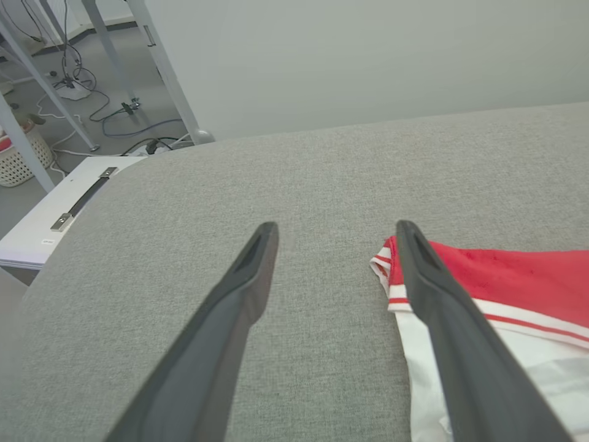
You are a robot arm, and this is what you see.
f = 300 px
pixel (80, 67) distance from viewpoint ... 1.810 meters
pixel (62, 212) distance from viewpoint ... 0.700 meters
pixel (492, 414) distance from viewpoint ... 0.050 meters
